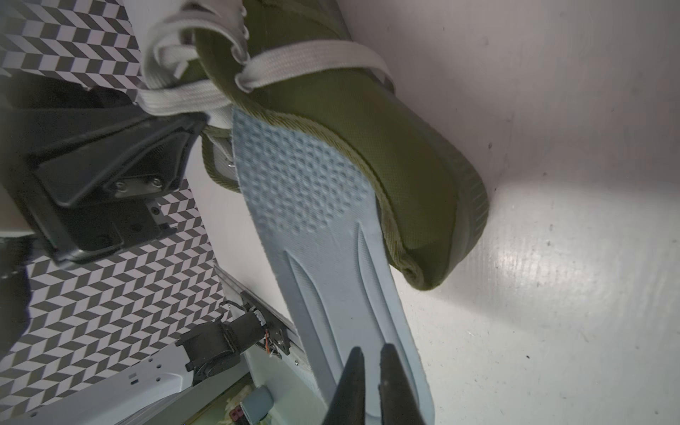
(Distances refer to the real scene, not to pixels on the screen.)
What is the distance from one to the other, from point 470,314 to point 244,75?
0.186m

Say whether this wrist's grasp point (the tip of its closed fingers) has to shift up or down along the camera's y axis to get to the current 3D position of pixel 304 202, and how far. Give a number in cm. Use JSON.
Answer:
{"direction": "up", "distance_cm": 5.9}

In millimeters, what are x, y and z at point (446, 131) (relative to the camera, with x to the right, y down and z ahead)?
(56, -47, 137)

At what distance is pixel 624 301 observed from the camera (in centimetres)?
10.9

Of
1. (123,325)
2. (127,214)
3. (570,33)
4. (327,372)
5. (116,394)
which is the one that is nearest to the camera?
(570,33)

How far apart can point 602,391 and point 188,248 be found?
0.781m

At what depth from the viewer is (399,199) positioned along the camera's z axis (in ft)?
0.317

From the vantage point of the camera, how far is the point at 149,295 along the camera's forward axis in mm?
624

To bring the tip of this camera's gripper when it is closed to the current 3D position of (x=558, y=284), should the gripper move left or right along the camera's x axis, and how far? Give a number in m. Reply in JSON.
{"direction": "right", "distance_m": 0.103}

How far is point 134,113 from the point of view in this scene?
5.13 inches

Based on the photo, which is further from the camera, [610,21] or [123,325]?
[123,325]

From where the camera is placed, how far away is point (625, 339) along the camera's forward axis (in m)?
0.112

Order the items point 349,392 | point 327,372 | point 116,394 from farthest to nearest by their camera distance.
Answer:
point 116,394 > point 327,372 > point 349,392

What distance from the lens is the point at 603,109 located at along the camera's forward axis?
0.095 metres

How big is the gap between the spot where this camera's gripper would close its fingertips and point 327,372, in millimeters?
46

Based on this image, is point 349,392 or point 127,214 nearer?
point 349,392

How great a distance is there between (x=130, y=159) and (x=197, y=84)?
6.2 centimetres

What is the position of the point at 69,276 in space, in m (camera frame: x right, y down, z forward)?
(-0.606, 0.116, 0.514)

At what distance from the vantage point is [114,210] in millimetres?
155

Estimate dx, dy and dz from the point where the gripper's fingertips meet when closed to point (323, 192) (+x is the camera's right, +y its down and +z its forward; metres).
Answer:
(-0.018, -0.063, 0.022)

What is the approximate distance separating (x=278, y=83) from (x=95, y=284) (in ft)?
2.410

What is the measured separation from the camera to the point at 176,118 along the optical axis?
133 millimetres

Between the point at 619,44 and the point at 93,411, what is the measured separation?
60.0 cm

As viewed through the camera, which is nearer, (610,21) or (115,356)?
(610,21)

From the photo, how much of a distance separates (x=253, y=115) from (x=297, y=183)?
0.034 m

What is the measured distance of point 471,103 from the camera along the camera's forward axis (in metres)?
0.125

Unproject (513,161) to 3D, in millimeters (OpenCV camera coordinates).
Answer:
(83, -27, 121)
